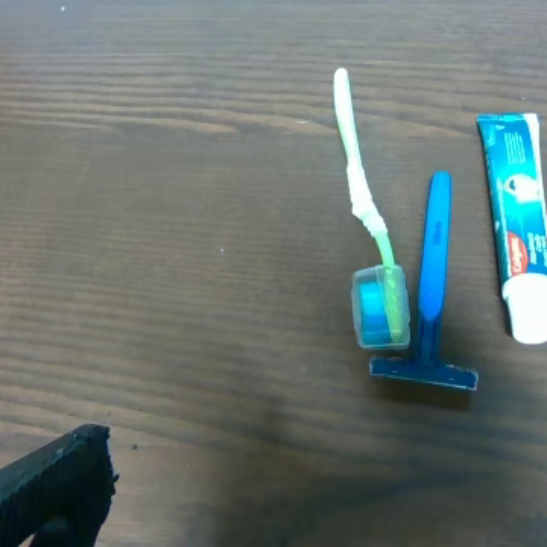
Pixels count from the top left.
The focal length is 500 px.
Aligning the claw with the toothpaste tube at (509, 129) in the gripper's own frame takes 4 inches to the right and 1 inch up.
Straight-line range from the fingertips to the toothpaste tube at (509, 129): 8 inches.
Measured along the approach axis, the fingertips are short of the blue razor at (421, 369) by 3 inches.
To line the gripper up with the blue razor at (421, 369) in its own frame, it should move 1 inch to the right and 2 inches down.
